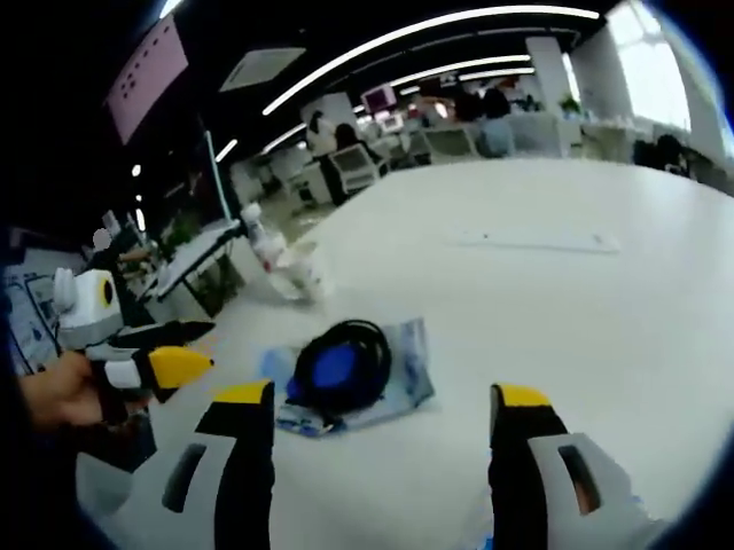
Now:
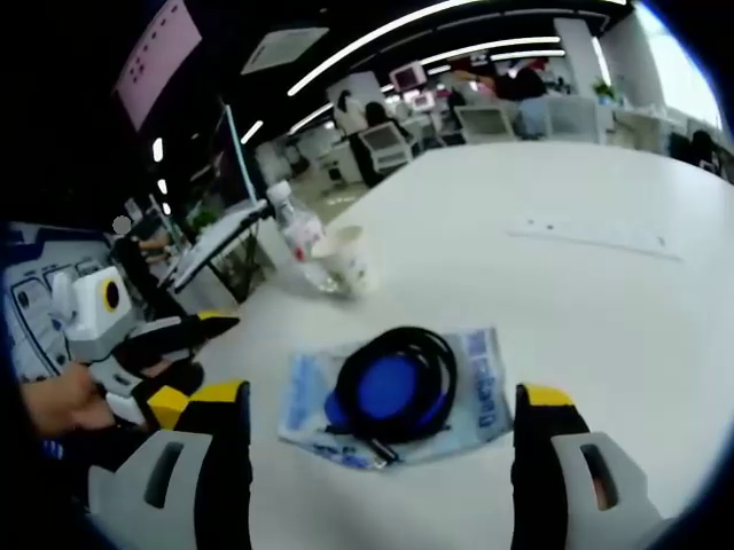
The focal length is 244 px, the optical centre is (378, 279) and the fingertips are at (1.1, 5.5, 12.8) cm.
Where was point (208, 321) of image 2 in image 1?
[188, 324]
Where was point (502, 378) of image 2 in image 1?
[426, 356]
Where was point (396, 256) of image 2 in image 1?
[350, 266]
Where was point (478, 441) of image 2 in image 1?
[408, 407]
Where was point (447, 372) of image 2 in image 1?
[382, 354]
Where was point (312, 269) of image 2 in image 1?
[277, 279]
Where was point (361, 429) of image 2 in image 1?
[315, 404]
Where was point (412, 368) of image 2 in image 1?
[355, 353]
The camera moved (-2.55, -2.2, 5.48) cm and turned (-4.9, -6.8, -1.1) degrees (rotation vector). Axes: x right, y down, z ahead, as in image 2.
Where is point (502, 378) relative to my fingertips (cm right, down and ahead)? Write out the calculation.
Same point in image 1: (426, 356)
Lens distortion: too large to triangulate
Depth ≈ 15.2 cm
Right of the camera ≈ 9.2 cm
Down from the camera ≈ 7.3 cm
Offset = (right, down, depth) - fingertips = (9.2, 7.3, 15.2) - (1.1, 5.5, 12.8) = (8.1, 1.8, 2.4) cm
Is that point where the fingertips would close? no
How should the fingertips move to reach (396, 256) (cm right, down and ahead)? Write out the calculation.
Same point in image 1: (350, 266)
Lens distortion: small
Without the rotation = (350, 266) rotated by (4.9, 6.8, 1.1) degrees = (379, 245)
Disparity in x = 379 - 396 = -17 px
Pixels from centre = 379 - 378 = 1 px
Depth = (focal length * move right - pixels from centre * move ahead) / disparity = (244 * (-2.55) - 1 * 5.48) / (-17) = (-622.2 - 5.48) / (-17) = -627.68 / (-17) = 36.9 cm
Right of the camera = (x - centre x) * depth / focal length = (396 - 378) * 36.9 / 244 = 2.7 cm
Down from the camera = (y - centre y) * depth / focal length = (256 - 279) * 36.9 / 244 = -3.5 cm
Offset = (right, down, depth) - fingertips = (2.7, -3.5, 36.9) - (1.1, 5.5, 12.8) = (1.6, -9.0, 24.1) cm
Is that point where the fingertips would close? no
